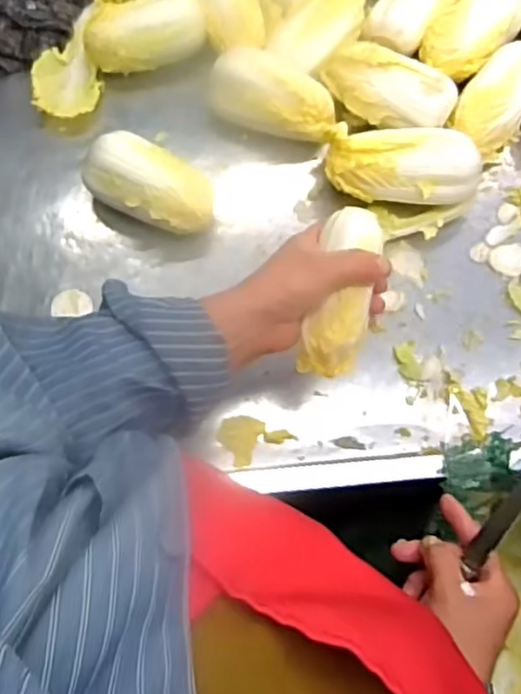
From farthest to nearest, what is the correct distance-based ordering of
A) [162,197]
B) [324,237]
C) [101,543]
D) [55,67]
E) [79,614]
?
[55,67], [162,197], [324,237], [101,543], [79,614]

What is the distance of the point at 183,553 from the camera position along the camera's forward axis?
0.247 m

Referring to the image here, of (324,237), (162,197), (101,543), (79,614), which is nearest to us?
(79,614)

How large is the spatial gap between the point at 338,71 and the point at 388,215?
156 mm

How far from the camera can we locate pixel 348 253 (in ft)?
1.512

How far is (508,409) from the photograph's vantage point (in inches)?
24.29

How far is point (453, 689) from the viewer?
0.299 meters

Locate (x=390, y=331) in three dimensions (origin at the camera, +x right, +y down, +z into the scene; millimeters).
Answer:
(122, -17, 631)

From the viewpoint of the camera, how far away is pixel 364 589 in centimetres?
31.6

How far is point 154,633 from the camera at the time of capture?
0.707 feet

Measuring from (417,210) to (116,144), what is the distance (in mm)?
306

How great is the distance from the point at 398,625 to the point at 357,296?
0.235 m

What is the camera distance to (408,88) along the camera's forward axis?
0.630 metres

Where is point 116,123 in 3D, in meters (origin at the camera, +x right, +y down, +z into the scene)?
(-0.153, -0.238, 0.670)

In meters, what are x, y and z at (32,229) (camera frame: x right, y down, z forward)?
(-0.227, -0.118, 0.634)

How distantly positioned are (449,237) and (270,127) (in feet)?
0.694

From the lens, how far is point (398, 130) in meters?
0.626

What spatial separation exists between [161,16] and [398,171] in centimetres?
29.3

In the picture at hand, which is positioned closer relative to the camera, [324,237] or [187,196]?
[324,237]

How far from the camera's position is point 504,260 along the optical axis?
0.657 meters

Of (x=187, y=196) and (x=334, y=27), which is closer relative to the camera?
(x=187, y=196)

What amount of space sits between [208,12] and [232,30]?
3.2cm

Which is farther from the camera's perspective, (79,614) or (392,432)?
(392,432)
